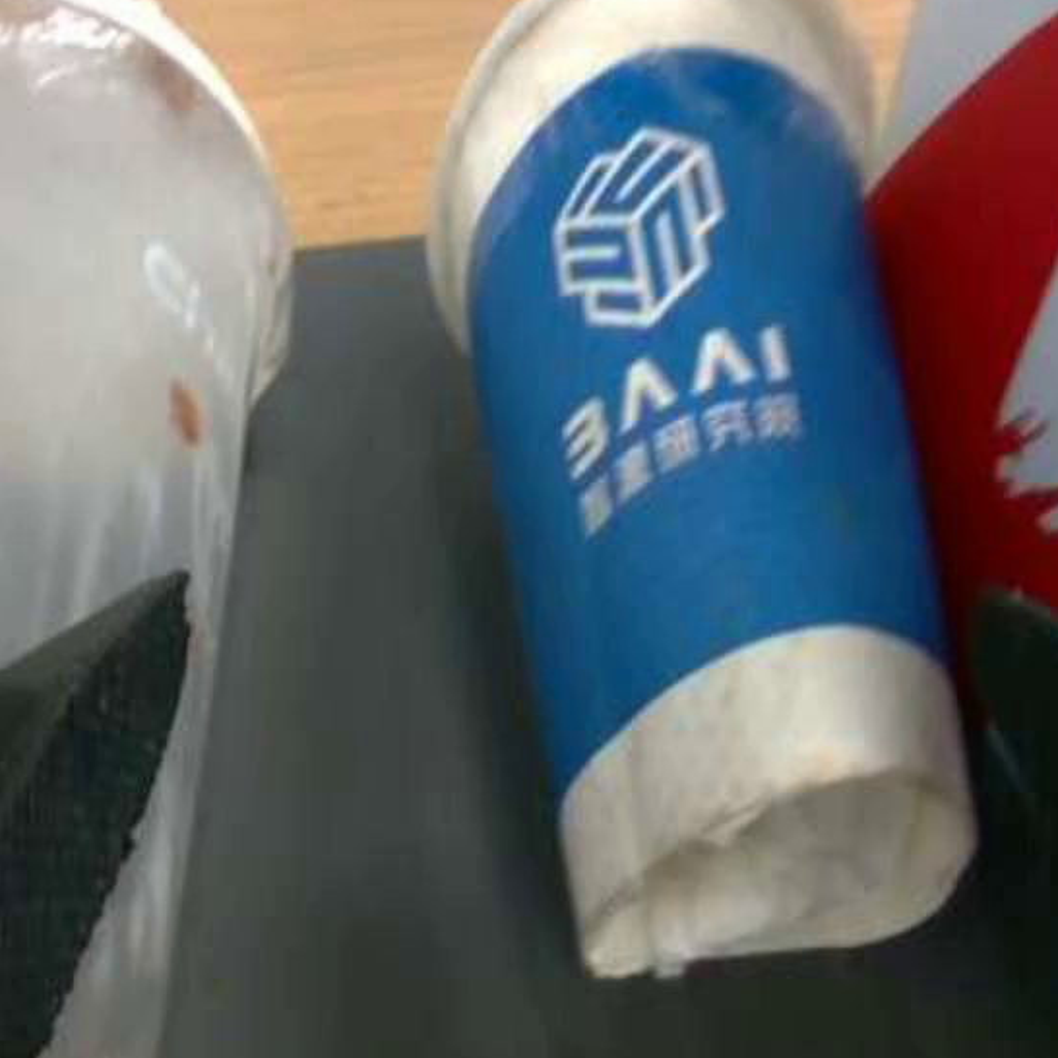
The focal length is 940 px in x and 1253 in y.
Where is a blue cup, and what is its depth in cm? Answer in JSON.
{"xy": [706, 442], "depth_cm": 12.8}
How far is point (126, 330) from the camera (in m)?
0.14
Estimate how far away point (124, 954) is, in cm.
11.6
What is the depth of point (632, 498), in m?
0.13
